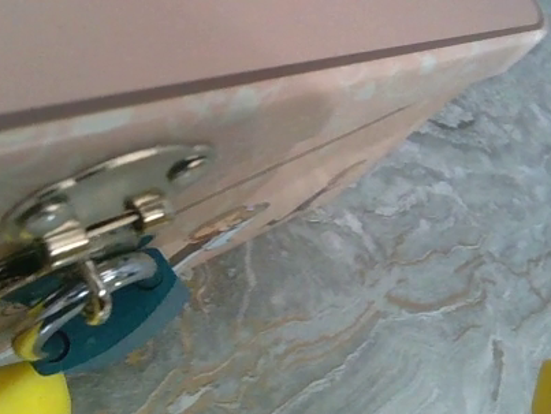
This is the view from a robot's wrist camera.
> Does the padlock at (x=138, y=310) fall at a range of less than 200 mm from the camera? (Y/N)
Y.
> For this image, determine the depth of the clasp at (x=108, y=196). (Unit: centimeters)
The distance from the camera to the clasp at (x=108, y=196) is 6.1 cm.
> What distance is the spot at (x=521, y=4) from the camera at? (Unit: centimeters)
From the lens, the spot at (x=521, y=4) is about 11.4 cm away.
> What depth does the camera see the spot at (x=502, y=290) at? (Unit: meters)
The z-distance from the camera to the spot at (x=502, y=290) is 0.210 m.
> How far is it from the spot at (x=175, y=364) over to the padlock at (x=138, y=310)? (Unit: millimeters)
Measured in 3D, the distance from the spot at (x=175, y=364) to the padlock at (x=138, y=310) is 51 mm.
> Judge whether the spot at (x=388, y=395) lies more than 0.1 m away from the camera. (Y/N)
Y.
